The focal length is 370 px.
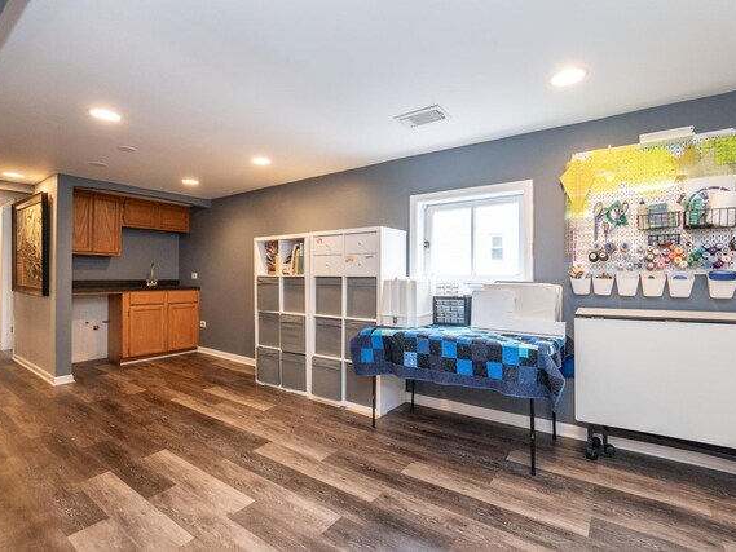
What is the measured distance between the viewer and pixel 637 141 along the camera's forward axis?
2437 mm

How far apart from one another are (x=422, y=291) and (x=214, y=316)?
354 centimetres

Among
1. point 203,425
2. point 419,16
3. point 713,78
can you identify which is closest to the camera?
point 419,16

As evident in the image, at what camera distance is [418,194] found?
11.1 feet

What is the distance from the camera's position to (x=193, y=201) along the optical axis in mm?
5217

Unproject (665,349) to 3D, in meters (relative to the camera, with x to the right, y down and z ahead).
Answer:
(1.72, 0.43, 2.08)

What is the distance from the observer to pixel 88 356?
16.5 ft

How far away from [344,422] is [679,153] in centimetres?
302

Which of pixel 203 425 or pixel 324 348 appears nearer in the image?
pixel 203 425

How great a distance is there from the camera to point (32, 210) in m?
4.31

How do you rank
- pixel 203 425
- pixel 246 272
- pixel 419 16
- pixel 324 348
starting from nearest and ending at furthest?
pixel 419 16 < pixel 203 425 < pixel 324 348 < pixel 246 272

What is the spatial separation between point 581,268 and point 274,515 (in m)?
2.47

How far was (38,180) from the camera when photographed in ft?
14.3

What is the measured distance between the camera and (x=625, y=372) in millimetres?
2190

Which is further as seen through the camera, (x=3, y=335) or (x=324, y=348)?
(x=3, y=335)

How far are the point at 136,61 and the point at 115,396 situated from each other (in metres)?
3.06

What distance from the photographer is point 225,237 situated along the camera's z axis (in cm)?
519

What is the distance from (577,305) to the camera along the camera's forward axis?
103 inches

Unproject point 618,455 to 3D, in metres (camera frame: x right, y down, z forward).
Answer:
(1.66, 1.19, 2.38)

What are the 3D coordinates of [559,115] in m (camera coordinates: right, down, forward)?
(1.33, -1.12, 2.53)

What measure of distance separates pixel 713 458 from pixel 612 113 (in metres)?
2.29

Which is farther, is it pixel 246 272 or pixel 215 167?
pixel 246 272

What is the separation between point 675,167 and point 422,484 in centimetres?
253
